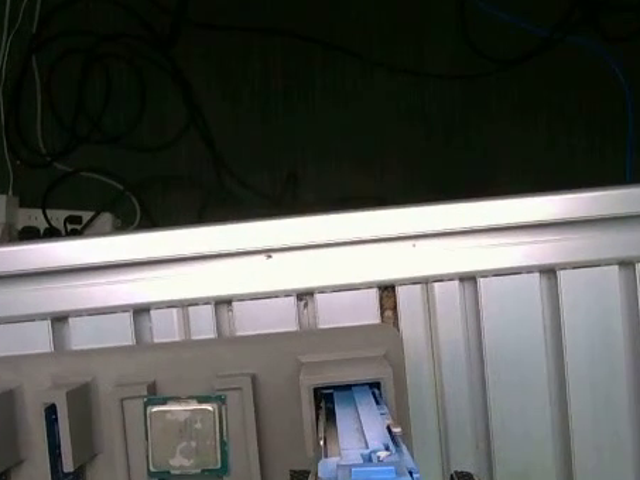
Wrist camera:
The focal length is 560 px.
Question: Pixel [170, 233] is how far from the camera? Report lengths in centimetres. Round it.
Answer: It's about 27 centimetres away.

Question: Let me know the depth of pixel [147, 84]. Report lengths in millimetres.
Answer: The camera is 1137 millimetres from pixel [147, 84].

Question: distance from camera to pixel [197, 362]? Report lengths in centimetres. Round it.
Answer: About 26 centimetres from the camera.

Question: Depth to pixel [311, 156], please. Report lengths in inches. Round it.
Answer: 44 inches or so.

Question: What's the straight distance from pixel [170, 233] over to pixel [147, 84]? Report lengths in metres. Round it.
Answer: They're about 0.95 metres apart.

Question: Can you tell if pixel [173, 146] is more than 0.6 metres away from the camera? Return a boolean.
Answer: True

